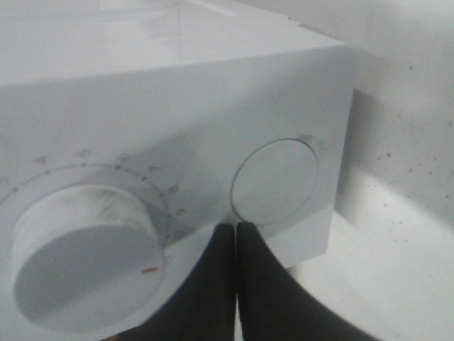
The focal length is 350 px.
(1) will need to grip the round flat button, how wide is it
a. 34mm b. 17mm
Solution: a
(2) Is the round flat button nearer to the camera than the dial, or the other way round?
a. the dial b. the round flat button
Solution: a
(3) Work out how far the round flat button at (277, 180) is from the dial at (86, 258).
a. 418mm b. 225mm c. 121mm d. 65mm
Solution: d
